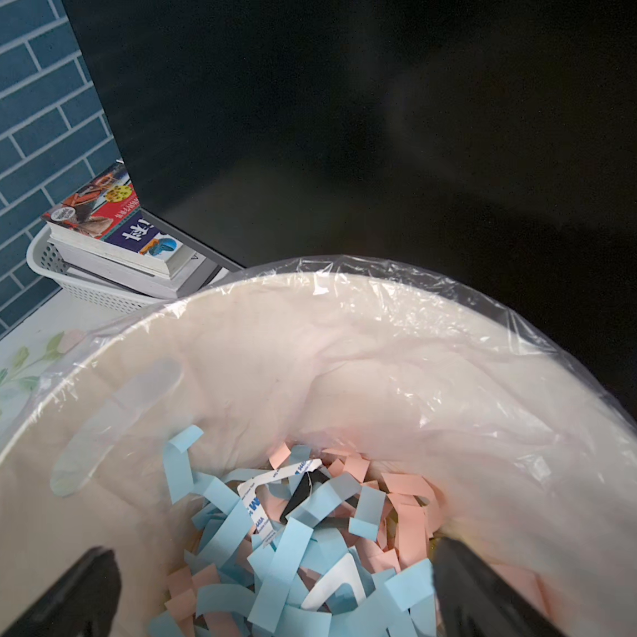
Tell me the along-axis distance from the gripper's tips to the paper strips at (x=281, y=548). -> approx. 12.5 centimeters
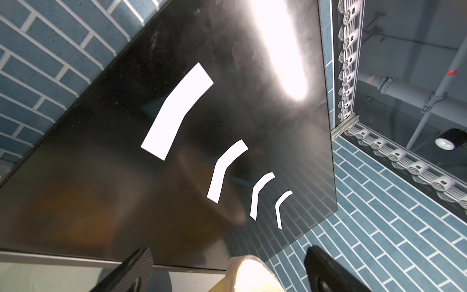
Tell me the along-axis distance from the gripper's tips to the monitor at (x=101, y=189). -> approx. 6.4 centimeters
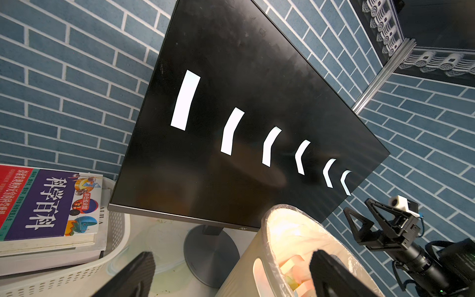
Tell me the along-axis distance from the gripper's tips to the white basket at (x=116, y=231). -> approx. 23.1 centimeters
